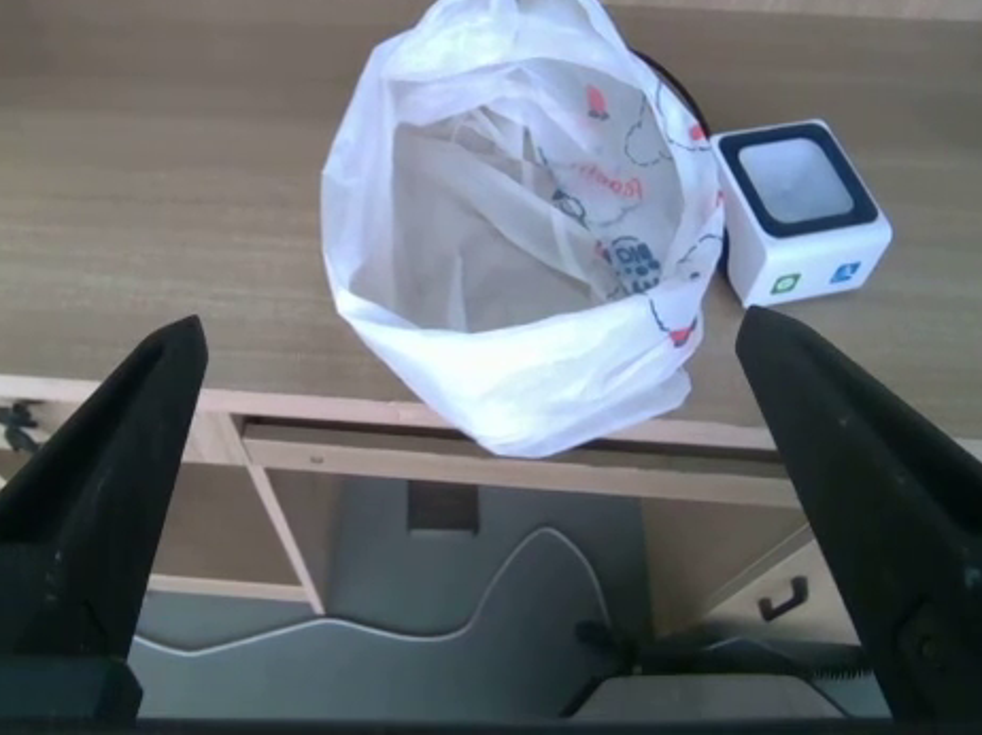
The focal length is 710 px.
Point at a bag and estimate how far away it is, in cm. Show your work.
Position in the image: (521, 204)
Opposite edges: (373, 50), (685, 395)
Size in pixels = √((685 - 373)² + (395 - 50)²) = 465 px
True size ≈ 29.2 cm
Depth = focal length × true size / size in pixels = 710 × 29.2 / 465 = 44.6 cm
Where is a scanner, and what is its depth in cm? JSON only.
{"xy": [798, 211], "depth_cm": 43.1}
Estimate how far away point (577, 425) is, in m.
0.370
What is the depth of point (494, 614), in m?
0.991
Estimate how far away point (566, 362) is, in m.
0.342
